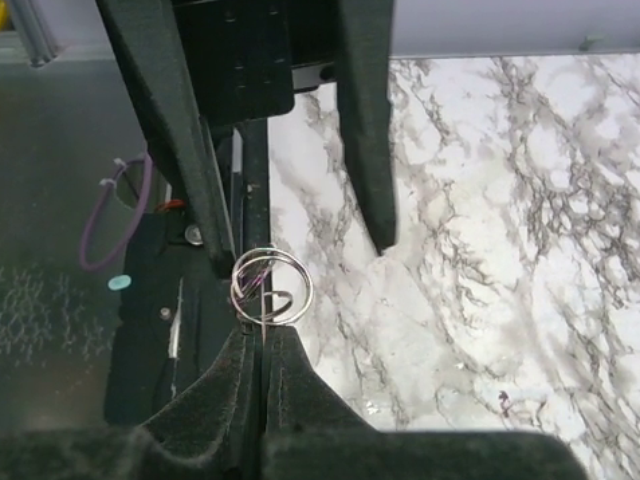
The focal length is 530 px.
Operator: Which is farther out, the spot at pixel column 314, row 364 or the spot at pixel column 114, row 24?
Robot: spot at pixel column 314, row 364
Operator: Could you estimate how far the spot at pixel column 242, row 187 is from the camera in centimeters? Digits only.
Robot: 63.2
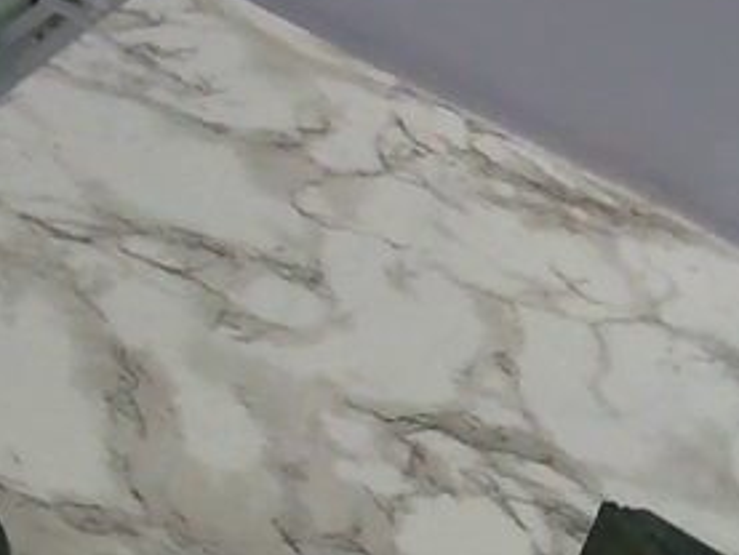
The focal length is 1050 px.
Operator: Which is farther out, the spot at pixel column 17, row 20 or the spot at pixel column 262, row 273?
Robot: spot at pixel column 17, row 20
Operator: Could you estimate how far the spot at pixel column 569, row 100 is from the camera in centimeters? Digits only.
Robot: 56.2
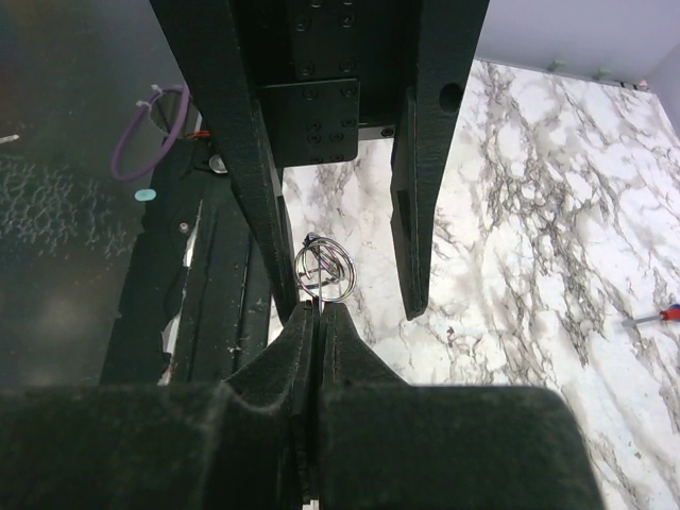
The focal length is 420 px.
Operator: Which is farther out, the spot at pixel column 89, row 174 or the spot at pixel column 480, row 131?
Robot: spot at pixel column 480, row 131
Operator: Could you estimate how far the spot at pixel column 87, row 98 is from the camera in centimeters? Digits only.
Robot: 54.5
